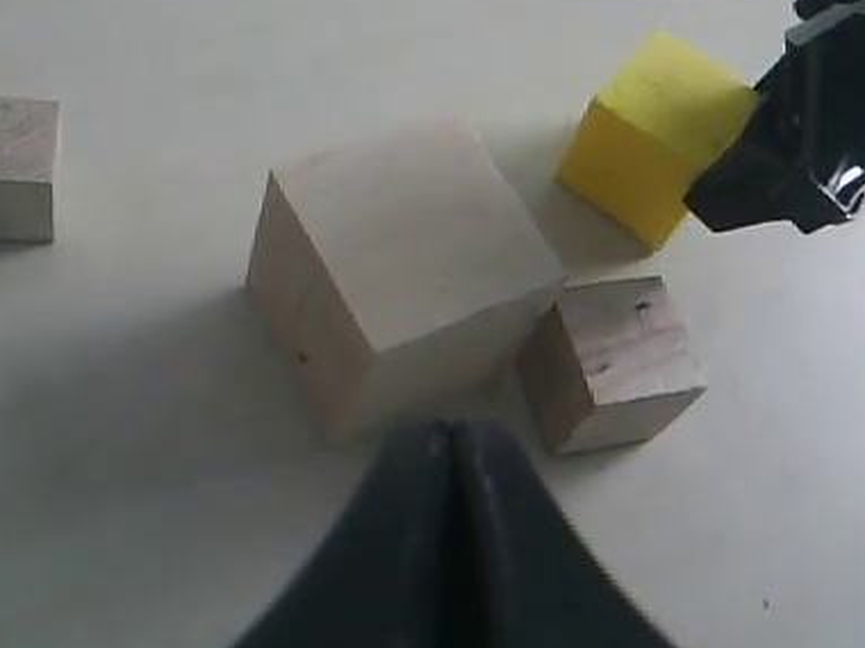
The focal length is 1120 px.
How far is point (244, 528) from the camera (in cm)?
39.1
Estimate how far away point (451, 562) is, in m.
0.098
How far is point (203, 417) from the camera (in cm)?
41.0
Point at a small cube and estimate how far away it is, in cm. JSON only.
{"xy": [3, 167], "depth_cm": 40.4}
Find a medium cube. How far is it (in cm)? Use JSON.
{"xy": [613, 364], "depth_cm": 41.3}
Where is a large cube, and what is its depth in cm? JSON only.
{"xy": [401, 269], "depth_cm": 37.5}
